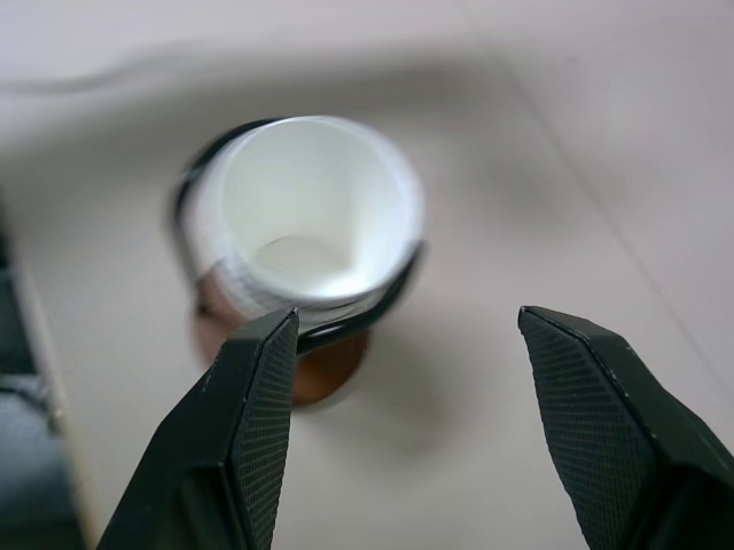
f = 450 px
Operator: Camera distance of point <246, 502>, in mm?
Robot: Its depth is about 63 millimeters.
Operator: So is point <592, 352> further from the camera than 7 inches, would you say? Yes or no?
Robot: no
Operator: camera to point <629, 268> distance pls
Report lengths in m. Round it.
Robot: Somewhere near 0.36 meters.
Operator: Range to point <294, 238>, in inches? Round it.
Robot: Approximately 9 inches.
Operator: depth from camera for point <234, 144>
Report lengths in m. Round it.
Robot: It's about 0.16 meters away.
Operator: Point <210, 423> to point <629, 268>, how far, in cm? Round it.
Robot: Estimated: 37 centimeters.
